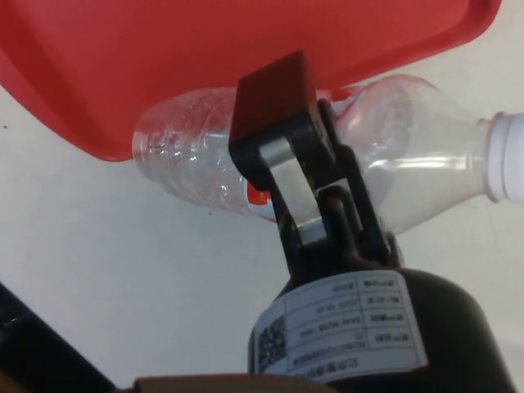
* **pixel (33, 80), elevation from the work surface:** 1 inch
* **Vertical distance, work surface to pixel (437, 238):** 0 inches
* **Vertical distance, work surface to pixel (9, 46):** 1 inch
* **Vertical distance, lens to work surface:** 15 inches
